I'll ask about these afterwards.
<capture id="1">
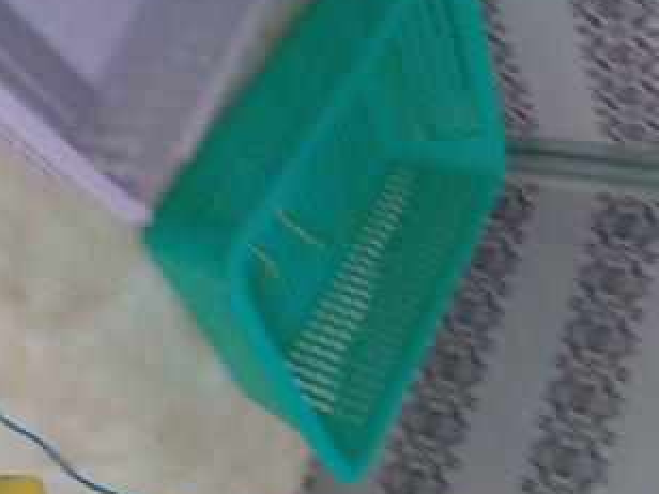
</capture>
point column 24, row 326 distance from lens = 18.3 in.
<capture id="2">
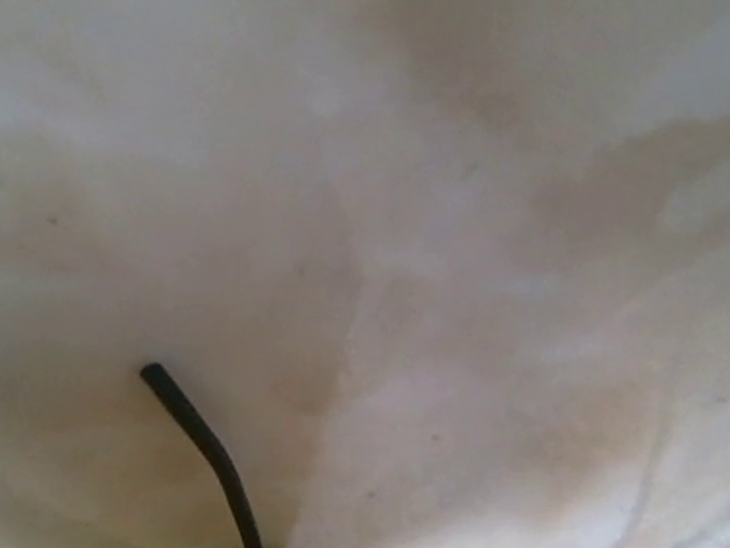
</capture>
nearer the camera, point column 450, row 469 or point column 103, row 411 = Point column 103, row 411.
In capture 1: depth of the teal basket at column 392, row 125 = 30.3 in.
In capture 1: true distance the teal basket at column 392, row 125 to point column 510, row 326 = 9.2 in.
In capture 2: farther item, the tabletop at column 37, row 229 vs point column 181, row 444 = Point column 181, row 444.
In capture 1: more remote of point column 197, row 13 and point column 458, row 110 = Point column 458, row 110.
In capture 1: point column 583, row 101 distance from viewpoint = 31.0 in.
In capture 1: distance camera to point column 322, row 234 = 28.0 in.
